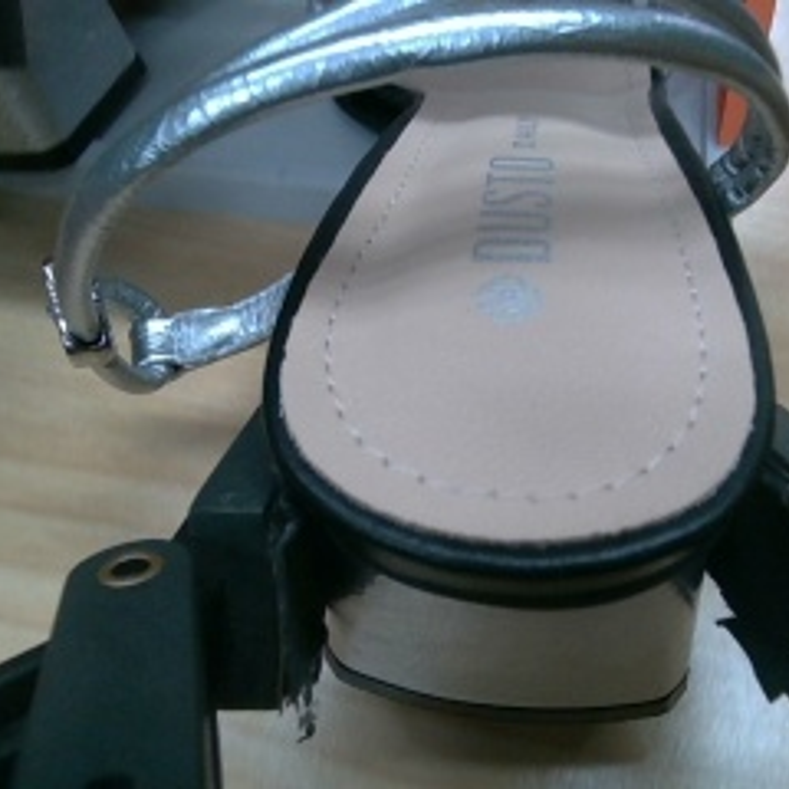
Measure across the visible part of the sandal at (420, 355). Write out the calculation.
Real span ≈ 8.8 cm
Edge pixels: (73, 355), (767, 355)
Span in pixels = 767 - 73 = 694 px
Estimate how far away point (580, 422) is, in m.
0.072
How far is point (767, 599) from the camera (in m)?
0.077
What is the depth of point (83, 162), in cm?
18.3
